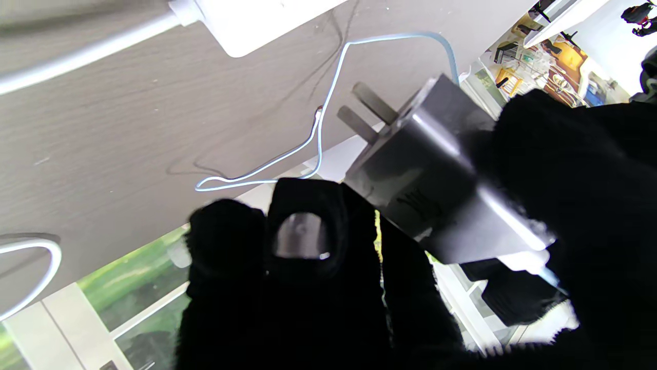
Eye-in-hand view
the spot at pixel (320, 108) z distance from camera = 391 millimeters.
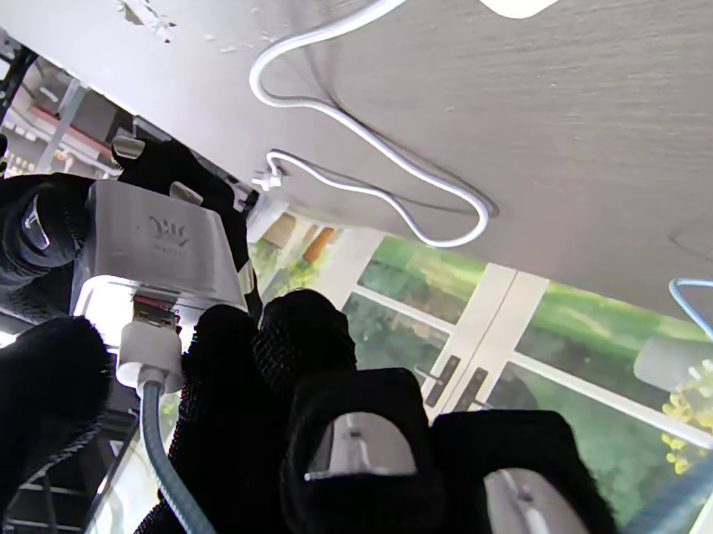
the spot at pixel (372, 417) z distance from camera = 67 millimeters.
